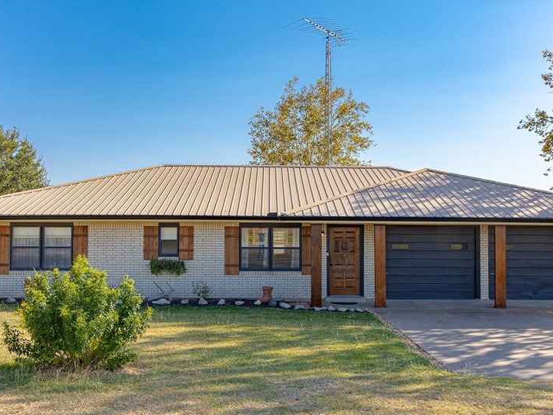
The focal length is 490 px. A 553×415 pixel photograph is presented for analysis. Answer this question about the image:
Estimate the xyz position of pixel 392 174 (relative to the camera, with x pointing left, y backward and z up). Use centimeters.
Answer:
(-414, -1739, 116)

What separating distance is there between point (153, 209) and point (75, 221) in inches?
88.3

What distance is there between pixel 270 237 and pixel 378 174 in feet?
18.5

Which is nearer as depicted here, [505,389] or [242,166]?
[505,389]

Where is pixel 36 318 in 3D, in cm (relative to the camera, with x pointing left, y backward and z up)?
(306, -623, -142)

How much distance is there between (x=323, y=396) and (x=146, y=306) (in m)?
8.08

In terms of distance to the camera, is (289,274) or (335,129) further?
(335,129)

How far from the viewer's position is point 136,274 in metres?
13.7

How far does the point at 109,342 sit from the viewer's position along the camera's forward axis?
646cm

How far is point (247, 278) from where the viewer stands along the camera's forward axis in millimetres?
13653

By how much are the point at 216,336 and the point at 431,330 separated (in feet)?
13.9

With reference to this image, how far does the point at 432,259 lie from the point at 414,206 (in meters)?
1.95

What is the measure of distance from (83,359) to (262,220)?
7354mm

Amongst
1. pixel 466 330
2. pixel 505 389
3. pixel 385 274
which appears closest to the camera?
pixel 505 389

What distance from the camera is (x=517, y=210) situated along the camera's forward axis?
12782 mm

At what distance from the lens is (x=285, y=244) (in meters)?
13.9

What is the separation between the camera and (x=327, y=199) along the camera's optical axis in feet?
44.8

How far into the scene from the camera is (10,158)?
39.0 m

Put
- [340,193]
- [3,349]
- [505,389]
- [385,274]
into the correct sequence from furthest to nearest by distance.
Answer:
[340,193]
[385,274]
[3,349]
[505,389]

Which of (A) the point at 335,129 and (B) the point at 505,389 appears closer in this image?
(B) the point at 505,389

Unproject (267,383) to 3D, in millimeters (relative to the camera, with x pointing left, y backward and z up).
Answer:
(113, -5988, -2157)

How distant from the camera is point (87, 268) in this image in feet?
22.1

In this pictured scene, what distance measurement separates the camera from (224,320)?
10.7m
